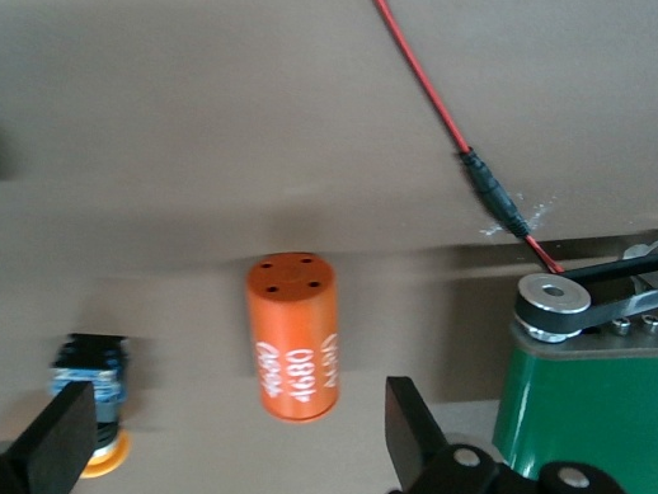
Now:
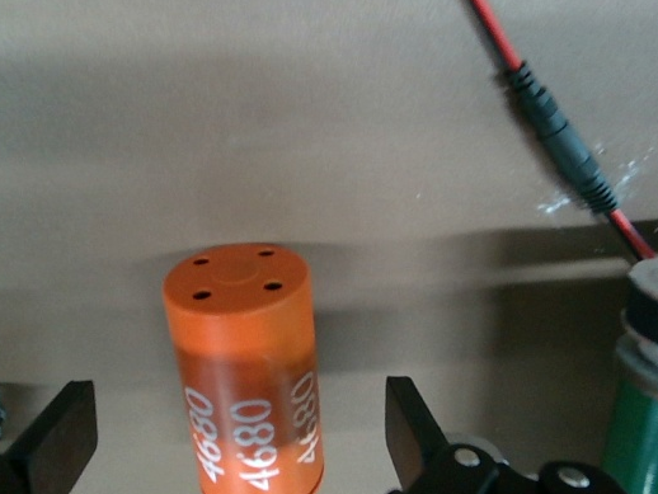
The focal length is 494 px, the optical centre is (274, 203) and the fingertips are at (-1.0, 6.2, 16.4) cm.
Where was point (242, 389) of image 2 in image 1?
[294, 344]
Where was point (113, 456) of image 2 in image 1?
[203, 382]
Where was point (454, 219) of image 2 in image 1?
[426, 238]
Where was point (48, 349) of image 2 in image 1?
[160, 316]
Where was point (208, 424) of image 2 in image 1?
[272, 363]
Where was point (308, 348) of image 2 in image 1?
[333, 321]
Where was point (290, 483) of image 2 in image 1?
[319, 398]
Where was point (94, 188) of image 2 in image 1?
[199, 217]
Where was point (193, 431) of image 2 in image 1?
[260, 367]
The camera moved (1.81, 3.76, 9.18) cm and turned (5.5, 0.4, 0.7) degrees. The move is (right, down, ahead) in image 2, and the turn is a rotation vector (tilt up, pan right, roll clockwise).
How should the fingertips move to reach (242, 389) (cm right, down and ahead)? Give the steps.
In image 1: (294, 344)
Lens distortion: small
With the camera's turn undone = (294, 344) rotated by (-5.5, -0.4, -0.7) degrees = (293, 397)
Disparity in x = 293 - 242 = 51 px
Pixels from centre = 293 - 274 = 19 px
Depth = (focal length * move right - pixels from centre * move ahead) / disparity = (494 * 1.81 - 19 * 9.18) / 51 = (894.14 - 174.42) / 51 = 719.72 / 51 = 14.1 cm
Right of the camera = (x - centre x) * depth / focal length = (242 - 274) * 14.1 / 494 = -0.9 cm
Down from the camera = (y - centre y) * depth / focal length = (389 - 203) * 14.1 / 494 = 5.3 cm
Offset = (right, down, depth) - fingertips = (-0.9, 5.3, 14.1) - (-1.0, 6.2, 16.4) = (0.1, -0.9, -2.3) cm
Between the fingers? maybe
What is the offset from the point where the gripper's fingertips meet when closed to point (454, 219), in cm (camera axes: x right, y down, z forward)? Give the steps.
In image 1: (426, 238)
Lens distortion: small
With the camera's turn undone = (426, 238) rotated by (-5.5, -0.4, -0.7) degrees = (425, 284)
Disparity in y = 284 - 219 = 65 px
Pixels from centre = 284 - 203 = 81 px
Depth = (focal length * move down - pixels from centre * move ahead) / disparity = (494 * 3.76 - 81 * 9.18) / 65 = (1857.44 - 743.58) / 65 = 1113.86 / 65 = 17.1 cm
Right of the camera = (x - centre x) * depth / focal length = (454 - 274) * 17.1 / 494 = 6.2 cm
Down from the camera = (y - centre y) * depth / focal length = (219 - 203) * 17.1 / 494 = 0.6 cm
Offset = (right, down, depth) - fingertips = (6.2, 0.6, 17.1) - (-1.0, 6.2, 16.4) = (7.2, -5.6, 0.7) cm
Between the fingers? no
